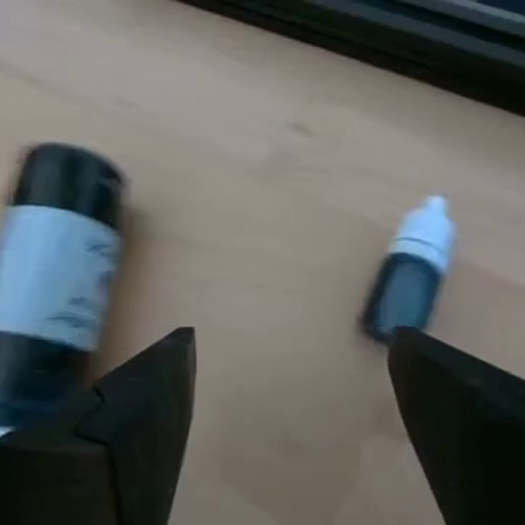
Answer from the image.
How far do I shift left or right to line up with the tiny bottle near column 411, row 286? A rough figure will do. Reply in plain English.
Answer:
It's 4 centimeters to the right.
how far should the hand go to the side and up or down to be in front of the larger dark bottle near column 50, row 280
A rough figure will do. Reply in plain English.
Answer:
7 centimeters to the left and 1 centimeter up.
In the approach direction, what's the distance between the fingertips and the tiny bottle near column 411, row 286? A rough figure will do. Reply in plain English.
Answer:
Around 3 centimeters to go.
